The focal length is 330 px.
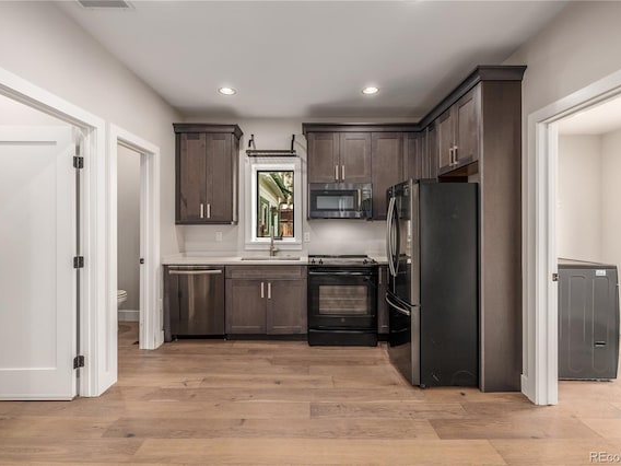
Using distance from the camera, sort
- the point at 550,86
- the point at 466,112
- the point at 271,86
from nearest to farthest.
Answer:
the point at 550,86 → the point at 466,112 → the point at 271,86

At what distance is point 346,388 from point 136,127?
2.99 m

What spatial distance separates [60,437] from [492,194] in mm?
3391

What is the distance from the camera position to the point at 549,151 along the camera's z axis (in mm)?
2352

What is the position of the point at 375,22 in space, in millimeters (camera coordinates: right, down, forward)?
(451, -1461, 2291)

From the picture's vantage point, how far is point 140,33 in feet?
7.90

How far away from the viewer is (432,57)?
278 cm

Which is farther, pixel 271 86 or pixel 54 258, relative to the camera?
pixel 271 86

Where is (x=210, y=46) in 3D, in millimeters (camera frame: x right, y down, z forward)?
(-785, -1463, 2589)

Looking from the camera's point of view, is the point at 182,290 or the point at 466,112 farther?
the point at 182,290

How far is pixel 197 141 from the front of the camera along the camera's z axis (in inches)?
159

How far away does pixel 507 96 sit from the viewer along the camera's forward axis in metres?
2.55

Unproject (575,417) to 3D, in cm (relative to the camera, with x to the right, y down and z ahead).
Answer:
(179, 125, 223)

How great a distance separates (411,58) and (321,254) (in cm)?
245

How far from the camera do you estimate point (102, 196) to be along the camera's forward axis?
2.56 meters

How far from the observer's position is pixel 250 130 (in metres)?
4.37

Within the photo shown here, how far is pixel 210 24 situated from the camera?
7.60 ft

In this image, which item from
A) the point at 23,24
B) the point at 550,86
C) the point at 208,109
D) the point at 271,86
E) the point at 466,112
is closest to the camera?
the point at 23,24

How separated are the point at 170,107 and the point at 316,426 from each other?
3.64 metres

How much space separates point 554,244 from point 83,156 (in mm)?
3493

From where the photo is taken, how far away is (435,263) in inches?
106

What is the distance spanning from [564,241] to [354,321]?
3024 mm

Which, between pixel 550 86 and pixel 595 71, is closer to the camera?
pixel 595 71
